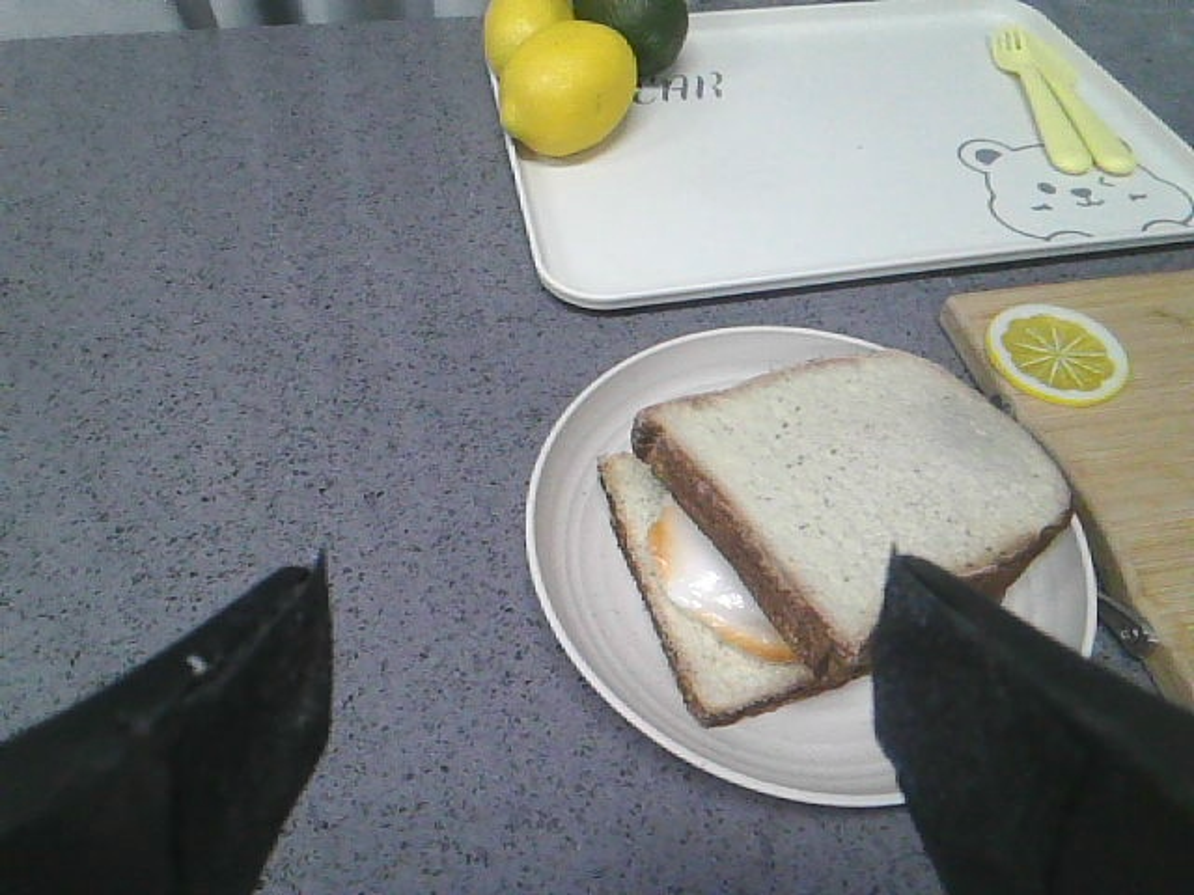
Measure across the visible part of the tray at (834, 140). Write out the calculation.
Physical size ≈ 37.4 cm
Edges: (516, 178), (1138, 102)
Size in the image = √((1138 − 516)² + (178 − 102)²) = 627 px
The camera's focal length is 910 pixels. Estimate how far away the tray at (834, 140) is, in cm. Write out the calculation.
Distance = focal length × physical size / size in the image = 910 × 37.4 / 627 = 54.3 cm
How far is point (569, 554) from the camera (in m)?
0.34
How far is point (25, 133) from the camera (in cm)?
52.5
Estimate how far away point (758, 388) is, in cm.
33.7
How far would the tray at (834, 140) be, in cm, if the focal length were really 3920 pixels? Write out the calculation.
Distance = focal length × physical size / size in the image = 3920 × 37.4 / 627 = 233.8 cm
